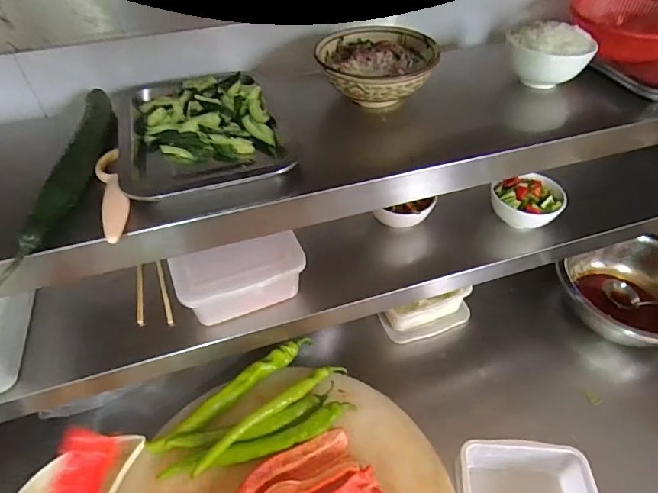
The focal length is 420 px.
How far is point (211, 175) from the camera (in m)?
0.514
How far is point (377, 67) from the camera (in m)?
0.541
